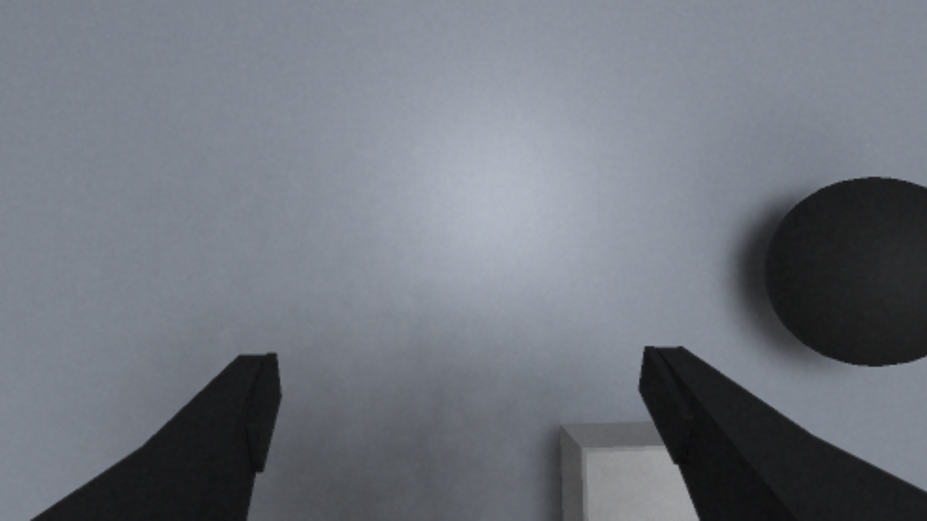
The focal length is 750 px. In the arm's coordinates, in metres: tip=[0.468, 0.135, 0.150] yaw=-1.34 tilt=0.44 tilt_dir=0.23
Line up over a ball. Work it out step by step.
Ball: at (875, 271)
Where the gripper would land: (436, 315)
Offset right in the image ≈ 0.136 m
Offset up in the image ≈ 0.015 m
Image right, in the arm's axes = (cos(yaw), sin(yaw)) = (cos(-1.34), sin(-1.34)) = (0.229, -0.973)
Image up, in the arm's axes = (-sin(yaw), cos(yaw)) = (0.973, 0.229)
Move = offset right × image right + offset up × image up = 0.136 × (0.229, -0.973) + 0.015 × (0.973, 0.229) = (0.046, -0.129) m
Goal = tip + move = (0.468, 0.135) + (0.046, -0.129) = (0.514, 0.006) m
Length of the move = √(0.046² + (-0.129)²) = 0.137 m
Lined up before moving (within 0.02 m)? 0.137 ≥ 0.02, so no
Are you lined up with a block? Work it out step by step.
Block: at (625, 506)
Where the gripper would land: (436, 315)
Offset right in the image ≈ 0.062 m
Offset up in the image ≈ -0.065 m
Image right, in the arm's axes = (cos(yaw), sin(yaw)) = (cos(-1.34), sin(-1.34)) = (0.229, -0.973)
Image up, in the arm's axes = (-sin(yaw), cos(yaw)) = (0.973, 0.229)
Move = offset right × image right + offset up × image up = 0.062 × (0.229, -0.973) + (-0.065) × (0.973, 0.229) = (-0.049, -0.075) m
Goal = tip + move = (0.468, 0.135) + (-0.049, -0.075) = (0.419, 0.060) m
Length of the move = √((-0.049)² + (-0.075)²) = 0.090 m
Lined up (within 0.02 m)? 0.090 ≥ 0.02, so no
